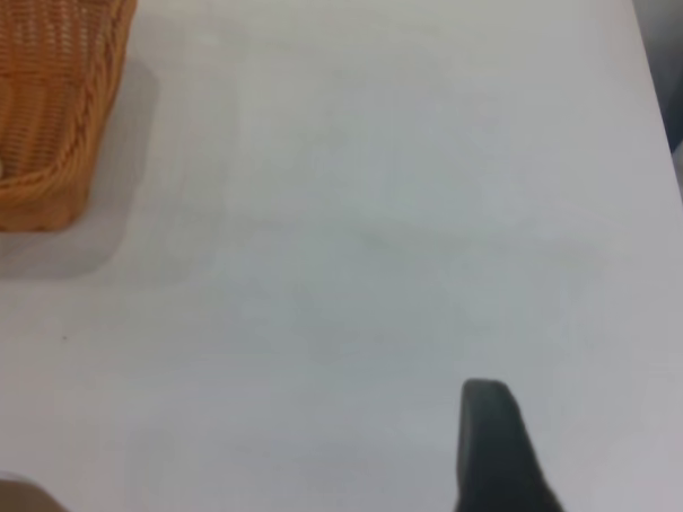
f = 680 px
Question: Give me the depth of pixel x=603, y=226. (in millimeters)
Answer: The depth is 523 mm.

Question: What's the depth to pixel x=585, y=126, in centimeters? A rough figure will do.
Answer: Approximately 57 cm.

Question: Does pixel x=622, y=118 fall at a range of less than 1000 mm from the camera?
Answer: Yes.

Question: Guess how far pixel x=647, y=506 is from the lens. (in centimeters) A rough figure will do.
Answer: The camera is 42 cm from pixel x=647, y=506.

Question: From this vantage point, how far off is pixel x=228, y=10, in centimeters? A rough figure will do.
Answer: Looks like 60 cm.

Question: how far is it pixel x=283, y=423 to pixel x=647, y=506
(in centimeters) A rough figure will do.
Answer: approx 22 cm

